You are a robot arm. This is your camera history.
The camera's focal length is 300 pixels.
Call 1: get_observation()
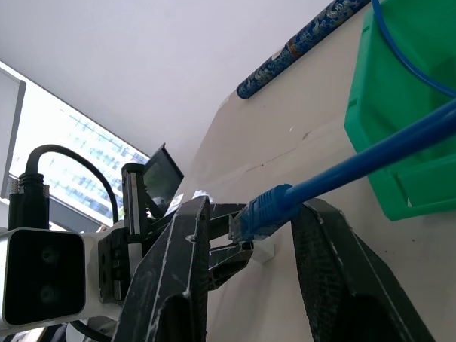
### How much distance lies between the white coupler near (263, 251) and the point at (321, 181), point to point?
21.4 cm

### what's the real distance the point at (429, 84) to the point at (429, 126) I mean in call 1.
19.1 cm

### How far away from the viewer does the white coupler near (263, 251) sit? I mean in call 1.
27.1 cm

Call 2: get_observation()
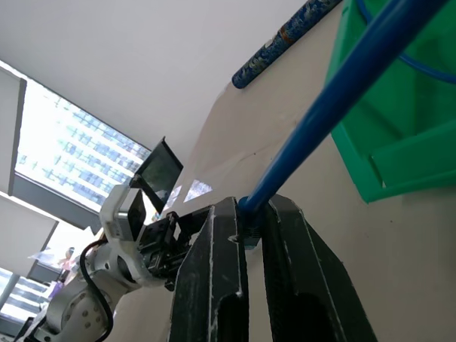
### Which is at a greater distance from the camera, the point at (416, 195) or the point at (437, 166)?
the point at (416, 195)

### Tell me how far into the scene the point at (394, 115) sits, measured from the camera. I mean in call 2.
18.6 cm

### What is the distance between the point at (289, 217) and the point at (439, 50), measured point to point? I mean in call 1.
23.4 cm

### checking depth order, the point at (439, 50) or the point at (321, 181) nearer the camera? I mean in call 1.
the point at (321, 181)

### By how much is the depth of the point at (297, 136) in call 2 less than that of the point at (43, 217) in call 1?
10.4 cm

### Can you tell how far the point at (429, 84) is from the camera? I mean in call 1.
20.7 cm

